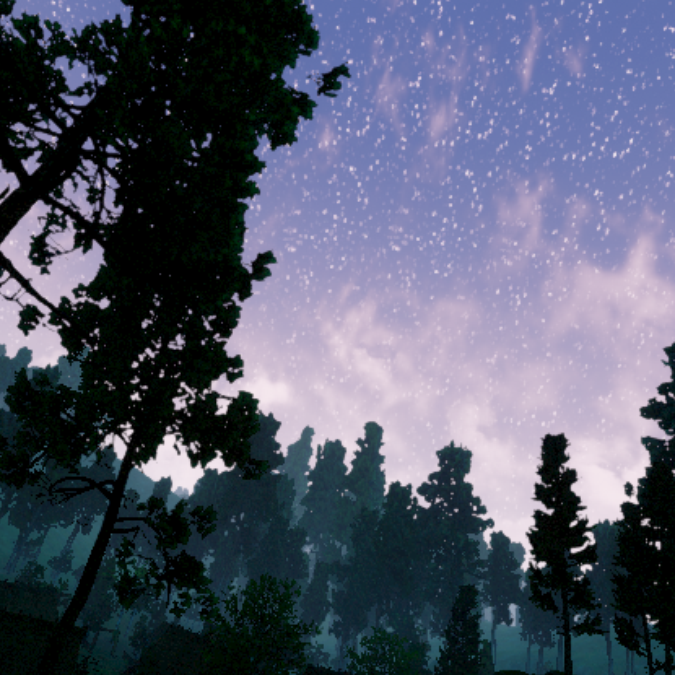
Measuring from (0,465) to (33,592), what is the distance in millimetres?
73708

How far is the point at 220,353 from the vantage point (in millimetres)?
21521

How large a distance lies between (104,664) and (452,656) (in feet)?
172

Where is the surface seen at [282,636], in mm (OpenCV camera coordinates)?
(-7249, 35518, 64325)

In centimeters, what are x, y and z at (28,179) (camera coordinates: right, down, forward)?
(-979, -503, 1522)

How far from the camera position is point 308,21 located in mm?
19204

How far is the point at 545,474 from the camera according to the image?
139 ft

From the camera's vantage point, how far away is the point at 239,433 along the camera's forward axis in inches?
793

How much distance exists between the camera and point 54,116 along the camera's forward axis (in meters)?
11.9

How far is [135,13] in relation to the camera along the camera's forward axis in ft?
53.5

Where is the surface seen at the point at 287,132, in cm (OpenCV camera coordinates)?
(-175, -672, 1637)

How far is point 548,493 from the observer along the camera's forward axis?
41.6 m

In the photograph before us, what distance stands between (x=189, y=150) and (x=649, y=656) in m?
54.8

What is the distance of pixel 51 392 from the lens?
19.6 metres

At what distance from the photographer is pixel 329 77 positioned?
59.2ft
